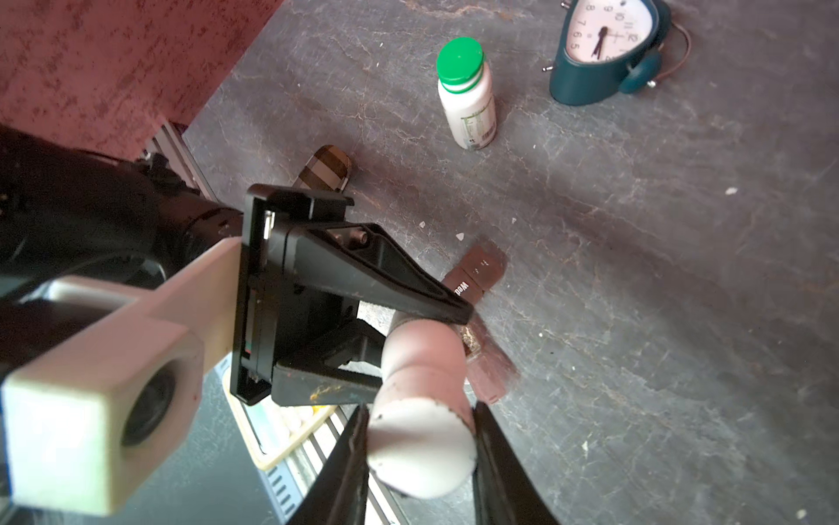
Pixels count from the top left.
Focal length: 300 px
[request] How wide do my fingers need to spread to hold the small all-white bottle near (464, 84), in cm? A rough figure will do. Spell it out.
[reply] Five centimetres.
[request] Give me the longest visible dimension of the small all-white bottle near (464, 84). (in cm) A rough figure will do. Spell it out.
[reply] Eleven centimetres.
[request] Judging by the image, how wide do you think the green cap near (459, 59) is, in cm? A rough figure will do. Spell it out.
[reply] Four centimetres.
[request] How far is the green cap near (459, 59) away from the small all-white bottle near (464, 84), in cm? A rough figure will do. Spell it out.
[reply] Two centimetres.
